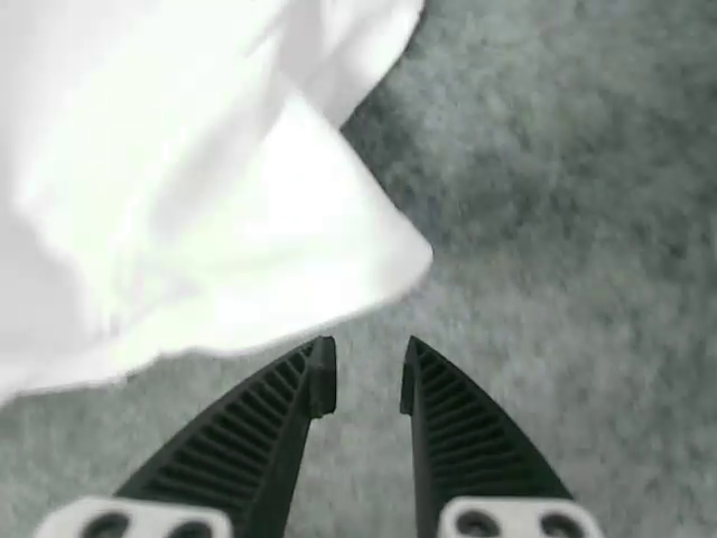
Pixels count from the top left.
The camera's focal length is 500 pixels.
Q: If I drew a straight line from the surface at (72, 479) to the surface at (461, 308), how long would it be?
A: 6.6 in.
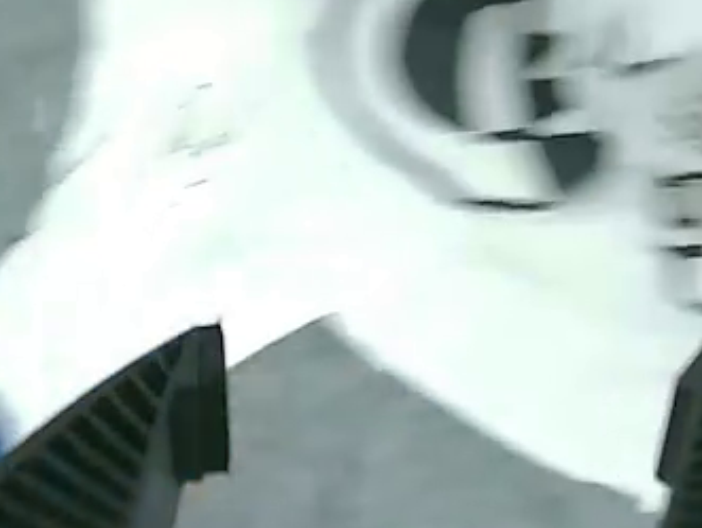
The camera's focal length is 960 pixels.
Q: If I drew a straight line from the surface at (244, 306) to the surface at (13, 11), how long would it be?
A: 4.8 in.
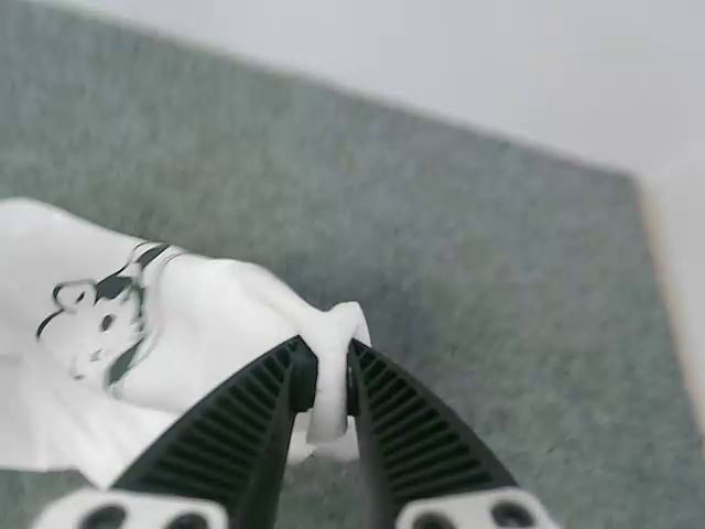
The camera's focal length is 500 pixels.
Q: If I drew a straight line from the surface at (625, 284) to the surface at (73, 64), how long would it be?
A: 21.9 in.
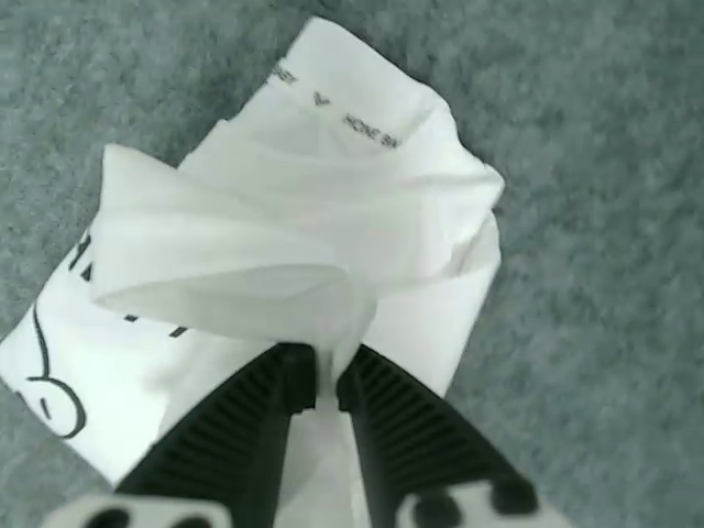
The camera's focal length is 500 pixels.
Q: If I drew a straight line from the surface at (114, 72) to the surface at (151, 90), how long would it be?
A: 0.7 in.
